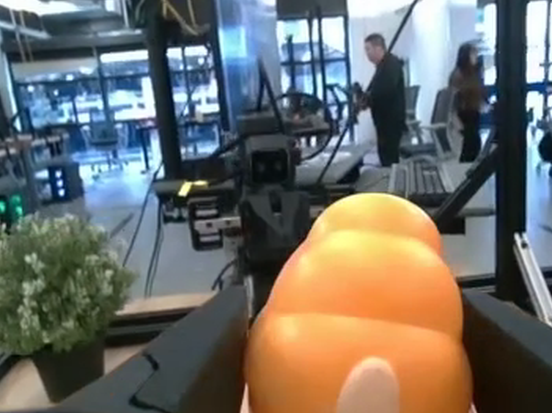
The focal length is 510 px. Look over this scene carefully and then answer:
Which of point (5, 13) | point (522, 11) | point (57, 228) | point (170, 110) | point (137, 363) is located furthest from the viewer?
point (5, 13)

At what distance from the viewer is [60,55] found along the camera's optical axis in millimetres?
4745

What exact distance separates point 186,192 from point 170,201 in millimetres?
666

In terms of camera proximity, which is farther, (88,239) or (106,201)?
(106,201)

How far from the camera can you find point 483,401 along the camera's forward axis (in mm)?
90

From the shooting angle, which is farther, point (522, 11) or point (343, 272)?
point (522, 11)

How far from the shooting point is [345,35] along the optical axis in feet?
15.492

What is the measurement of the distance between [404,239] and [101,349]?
574mm

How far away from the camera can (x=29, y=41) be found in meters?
4.722

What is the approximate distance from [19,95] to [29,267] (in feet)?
15.819

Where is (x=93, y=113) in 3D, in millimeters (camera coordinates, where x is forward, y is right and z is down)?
(4837, -1661, -844)

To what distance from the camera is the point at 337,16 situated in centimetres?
472.1

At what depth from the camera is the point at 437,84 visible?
183.90 inches

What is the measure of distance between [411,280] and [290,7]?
196.45 inches

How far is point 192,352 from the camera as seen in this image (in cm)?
7.6

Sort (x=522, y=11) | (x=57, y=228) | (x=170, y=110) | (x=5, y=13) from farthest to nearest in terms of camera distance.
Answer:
(x=5, y=13) → (x=170, y=110) → (x=522, y=11) → (x=57, y=228)

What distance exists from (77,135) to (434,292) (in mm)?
5162

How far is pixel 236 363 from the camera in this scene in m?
0.089

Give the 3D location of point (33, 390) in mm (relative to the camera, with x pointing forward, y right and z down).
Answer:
(636, -296, 227)

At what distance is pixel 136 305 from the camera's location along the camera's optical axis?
2.740ft

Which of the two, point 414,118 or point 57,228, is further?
point 414,118

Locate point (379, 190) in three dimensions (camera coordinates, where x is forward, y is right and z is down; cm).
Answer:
(122.3, 25.3, -3.7)

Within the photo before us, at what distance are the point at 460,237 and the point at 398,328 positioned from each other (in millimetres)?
1008
